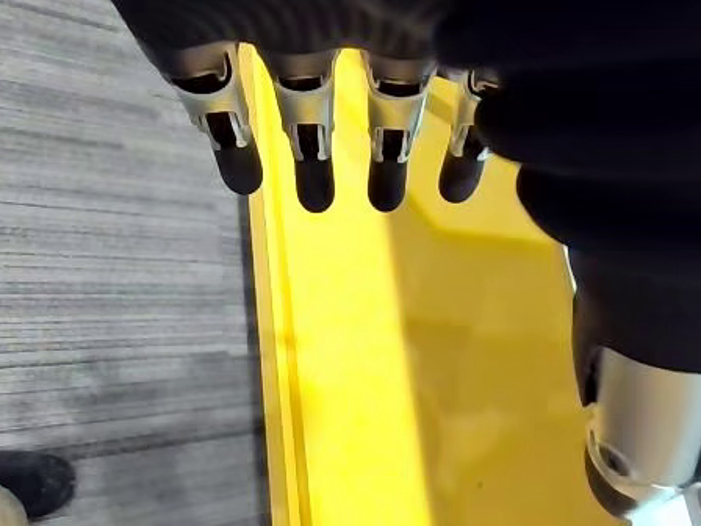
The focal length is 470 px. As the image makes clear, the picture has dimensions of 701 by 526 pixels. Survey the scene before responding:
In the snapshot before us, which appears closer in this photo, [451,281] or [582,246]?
[582,246]

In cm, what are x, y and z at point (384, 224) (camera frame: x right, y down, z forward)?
(3.7, -4.1, 50.6)

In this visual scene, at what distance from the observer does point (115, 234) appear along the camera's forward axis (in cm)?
61.8

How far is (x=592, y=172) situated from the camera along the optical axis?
5.8cm

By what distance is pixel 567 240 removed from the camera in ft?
0.234

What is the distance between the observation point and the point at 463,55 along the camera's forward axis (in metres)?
0.062

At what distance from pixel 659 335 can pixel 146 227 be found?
63.6 centimetres

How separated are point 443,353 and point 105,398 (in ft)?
1.240

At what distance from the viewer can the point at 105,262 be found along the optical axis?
60.5 cm

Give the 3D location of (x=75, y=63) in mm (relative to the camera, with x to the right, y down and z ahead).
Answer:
(-348, -256, 659)

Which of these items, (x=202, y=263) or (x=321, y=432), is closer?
(x=321, y=432)

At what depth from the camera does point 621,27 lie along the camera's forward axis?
0.044m

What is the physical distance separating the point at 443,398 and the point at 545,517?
0.559 ft

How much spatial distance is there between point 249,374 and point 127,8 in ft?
1.904

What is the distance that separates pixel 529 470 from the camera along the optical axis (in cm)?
48.2

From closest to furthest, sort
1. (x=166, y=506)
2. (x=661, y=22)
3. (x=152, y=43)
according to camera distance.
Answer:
(x=661, y=22) → (x=152, y=43) → (x=166, y=506)

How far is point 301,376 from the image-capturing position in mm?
427

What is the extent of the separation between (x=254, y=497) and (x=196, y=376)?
0.161 metres

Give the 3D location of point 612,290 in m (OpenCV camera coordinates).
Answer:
(0.047, 0.005, 0.079)

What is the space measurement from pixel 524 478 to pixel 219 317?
1.355 feet

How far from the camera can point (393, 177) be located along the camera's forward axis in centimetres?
18.5

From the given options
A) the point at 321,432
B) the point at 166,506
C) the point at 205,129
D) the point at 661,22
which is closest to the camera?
the point at 661,22

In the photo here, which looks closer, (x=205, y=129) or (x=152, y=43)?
(x=152, y=43)
